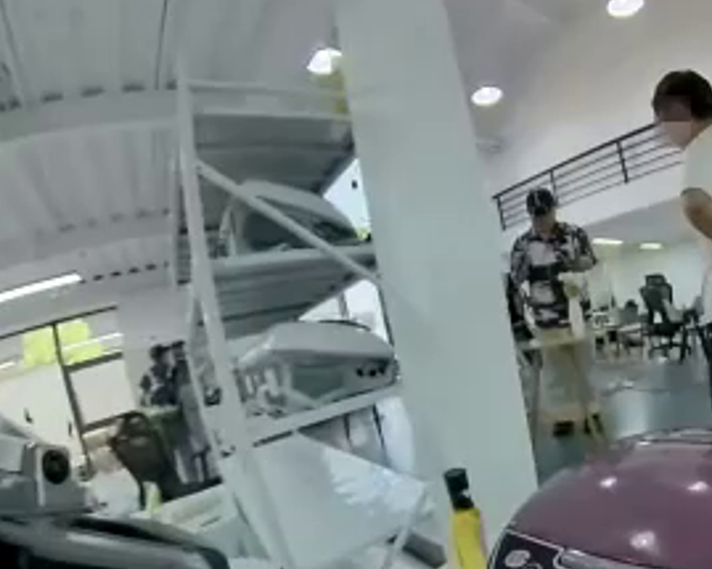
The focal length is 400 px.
<question>i need the depth for pixel column 655, row 189
Round it. Reply in plain English.</question>
<answer>Somewhere near 528 cm.</answer>
<question>Which is farther from the spot the photo was taken from, pixel column 514, row 475 or pixel column 517, row 109? Reply in plain English.</question>
<answer>Farther: pixel column 517, row 109</answer>
<question>Can you see whether pixel column 504, row 445 or pixel column 644, row 464 is farther from the camera? Reply in plain English.</question>
<answer>My answer is pixel column 504, row 445.</answer>
<question>What's the distance from my viewpoint to pixel column 170, row 464? Round it. Reply in plain English.</question>
<answer>It's 271 cm away.</answer>
<question>Is pixel column 303, row 48 nearer than 270 cm to the camera or not? Reply YES or NO.</question>
<answer>YES</answer>
